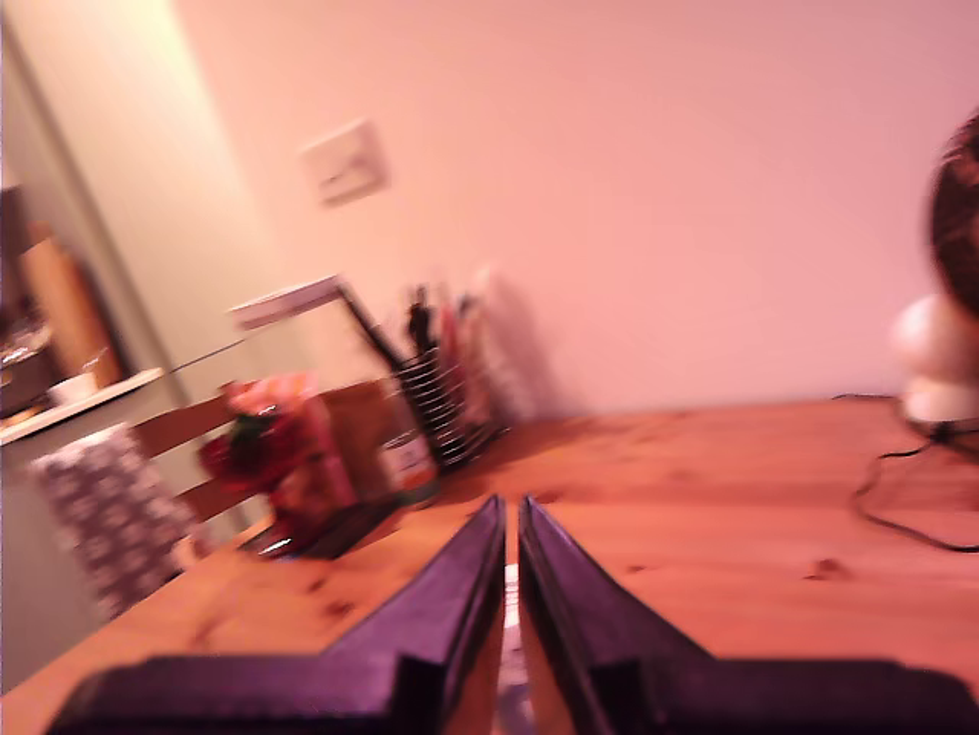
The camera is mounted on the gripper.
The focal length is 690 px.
Please tell me whether the small tin can or the wall switch is farther from the camera.
Answer: the wall switch
Does the wall switch measure wider than 50 mm across? (Y/N)
Answer: Y
Length of the straight line joining the small tin can located at (407, 460) and the wall switch located at (346, 163), in mm?
Answer: 466 mm
